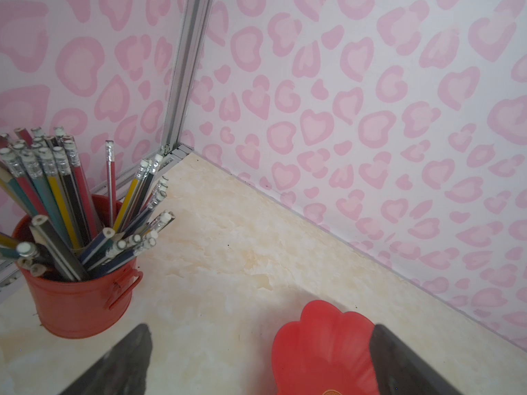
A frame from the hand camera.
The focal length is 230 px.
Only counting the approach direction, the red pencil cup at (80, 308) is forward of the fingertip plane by 3.5 inches.
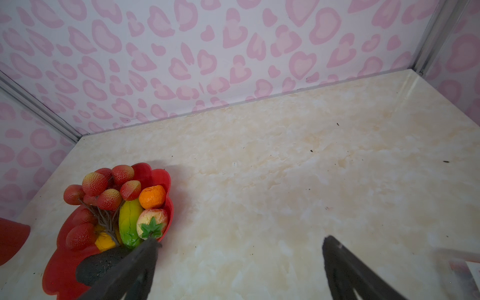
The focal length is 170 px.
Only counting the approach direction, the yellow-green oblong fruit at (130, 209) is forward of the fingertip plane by 7.4 inches.
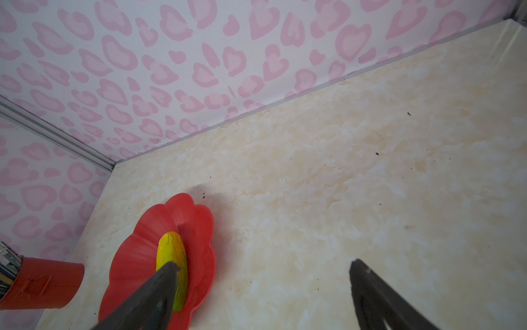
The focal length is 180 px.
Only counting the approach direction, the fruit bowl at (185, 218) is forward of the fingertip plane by 9.7 inches.
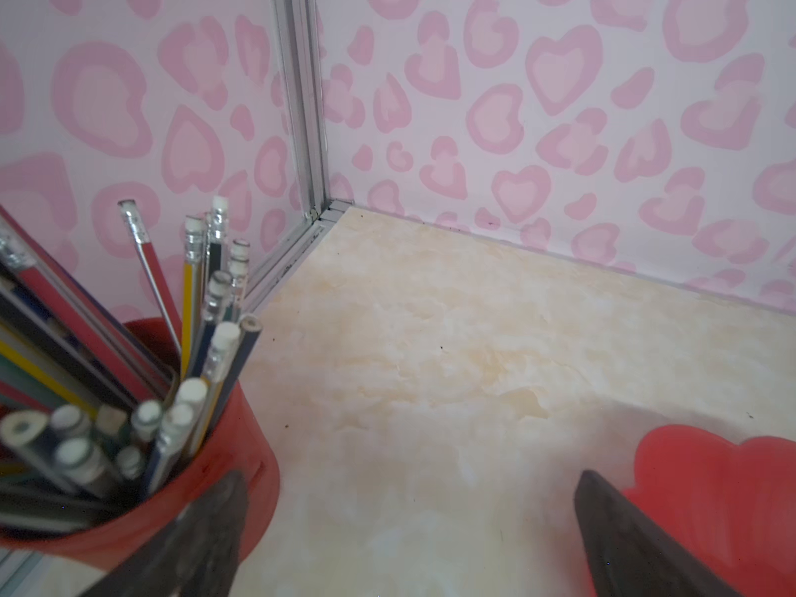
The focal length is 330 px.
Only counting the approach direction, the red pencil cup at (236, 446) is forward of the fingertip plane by 2.0 inches.
